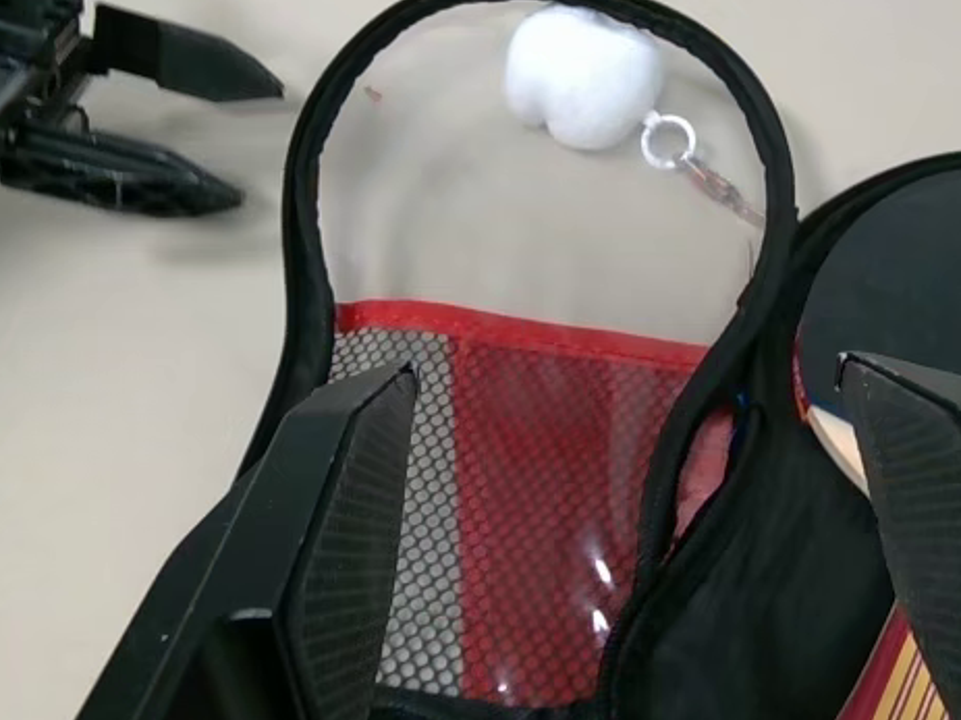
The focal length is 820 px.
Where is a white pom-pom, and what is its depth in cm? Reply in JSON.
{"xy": [586, 73], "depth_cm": 30.6}
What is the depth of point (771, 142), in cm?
29.2
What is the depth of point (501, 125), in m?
0.327
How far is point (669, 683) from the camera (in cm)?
19.7
